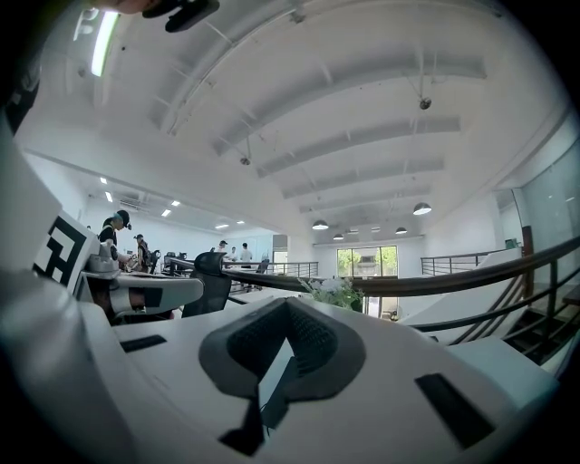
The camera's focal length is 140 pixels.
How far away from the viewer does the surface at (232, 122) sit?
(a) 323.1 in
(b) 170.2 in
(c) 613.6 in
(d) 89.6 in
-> d
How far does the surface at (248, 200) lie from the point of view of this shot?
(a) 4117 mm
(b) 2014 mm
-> a
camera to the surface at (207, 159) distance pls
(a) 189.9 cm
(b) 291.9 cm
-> b
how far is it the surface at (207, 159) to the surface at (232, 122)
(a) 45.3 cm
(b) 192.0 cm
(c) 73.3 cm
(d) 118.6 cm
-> d
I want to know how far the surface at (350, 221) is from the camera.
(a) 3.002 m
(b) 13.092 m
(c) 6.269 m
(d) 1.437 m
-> c
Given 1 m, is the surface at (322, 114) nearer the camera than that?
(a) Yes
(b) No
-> b
